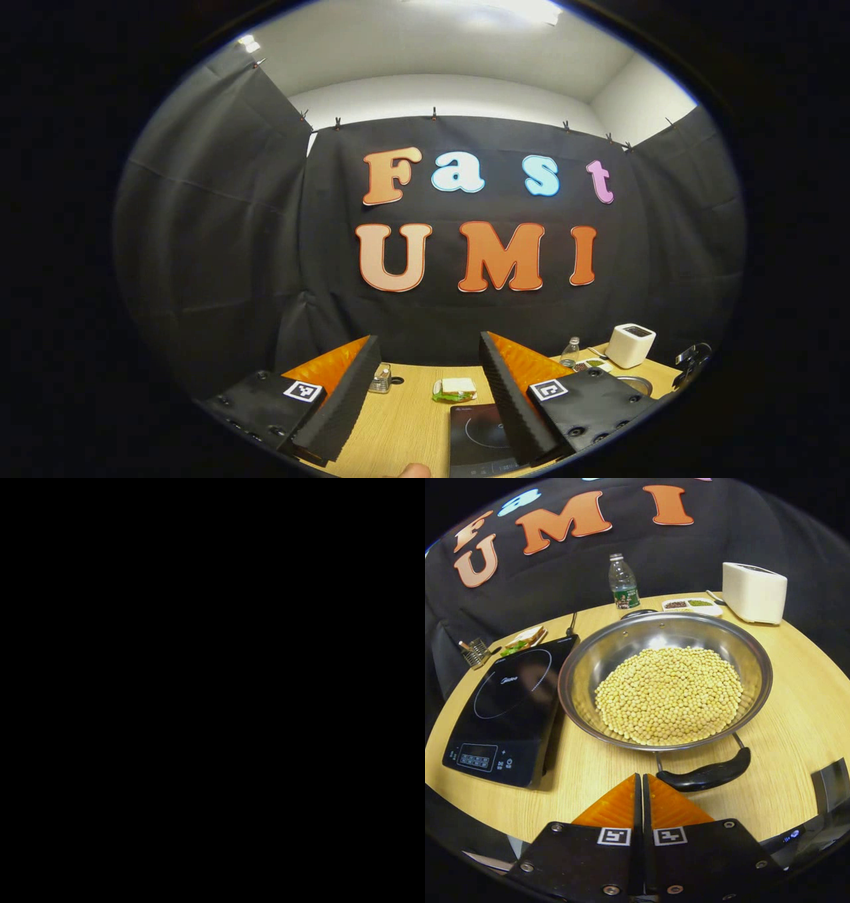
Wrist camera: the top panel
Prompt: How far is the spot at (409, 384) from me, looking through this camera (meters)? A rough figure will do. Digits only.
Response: 0.58

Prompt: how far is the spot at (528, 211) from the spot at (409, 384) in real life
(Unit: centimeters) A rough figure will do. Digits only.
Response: 90

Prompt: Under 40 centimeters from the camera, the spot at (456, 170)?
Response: no

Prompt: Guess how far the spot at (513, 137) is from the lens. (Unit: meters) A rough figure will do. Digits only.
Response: 0.89

